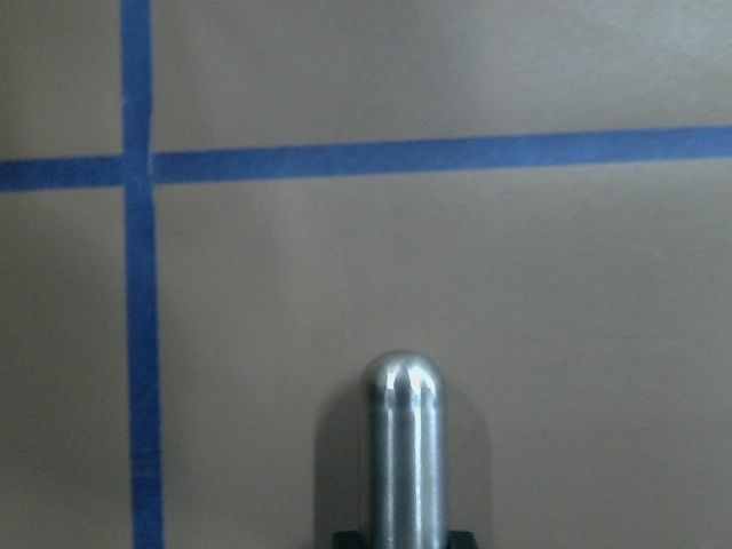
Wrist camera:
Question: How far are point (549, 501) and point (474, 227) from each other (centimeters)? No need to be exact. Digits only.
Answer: 9

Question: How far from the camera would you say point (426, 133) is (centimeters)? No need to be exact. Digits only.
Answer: 17

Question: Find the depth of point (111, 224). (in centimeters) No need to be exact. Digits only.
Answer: 17

